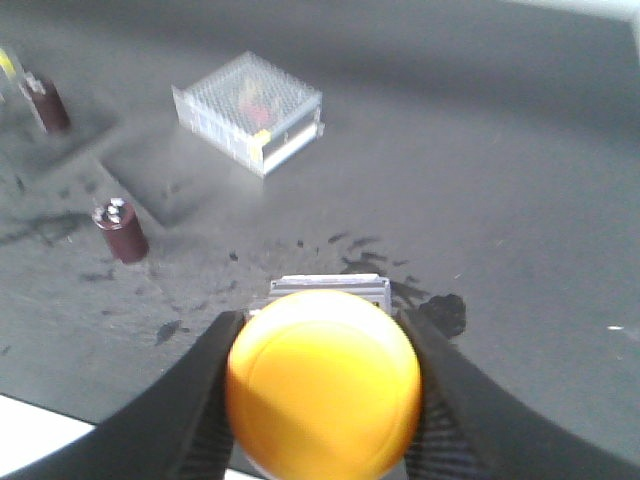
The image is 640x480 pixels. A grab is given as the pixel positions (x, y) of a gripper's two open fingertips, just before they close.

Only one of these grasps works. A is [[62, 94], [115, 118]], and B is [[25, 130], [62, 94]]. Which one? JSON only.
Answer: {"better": "B", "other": "slips"}

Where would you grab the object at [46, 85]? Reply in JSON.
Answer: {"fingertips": [[24, 110], [70, 114]]}

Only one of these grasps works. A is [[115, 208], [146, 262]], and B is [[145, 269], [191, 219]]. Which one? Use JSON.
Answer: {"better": "A", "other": "misses"}

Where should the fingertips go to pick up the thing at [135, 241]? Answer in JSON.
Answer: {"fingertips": [[91, 248], [154, 226]]}

